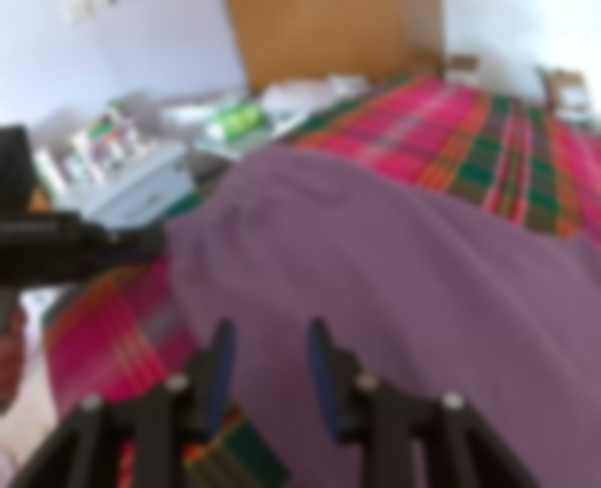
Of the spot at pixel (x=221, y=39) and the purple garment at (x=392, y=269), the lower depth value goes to the purple garment at (x=392, y=269).
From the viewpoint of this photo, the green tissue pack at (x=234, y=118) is 67 cm away.
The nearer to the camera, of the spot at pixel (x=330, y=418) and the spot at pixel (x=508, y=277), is the spot at pixel (x=330, y=418).
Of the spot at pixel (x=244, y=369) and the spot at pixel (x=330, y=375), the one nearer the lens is the spot at pixel (x=330, y=375).
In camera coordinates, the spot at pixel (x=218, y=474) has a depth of 10 cm.
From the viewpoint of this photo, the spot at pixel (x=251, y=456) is 10 cm away.
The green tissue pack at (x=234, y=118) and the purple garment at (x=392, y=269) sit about 65 cm from each other.
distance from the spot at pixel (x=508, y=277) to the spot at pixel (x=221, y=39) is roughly 141 cm
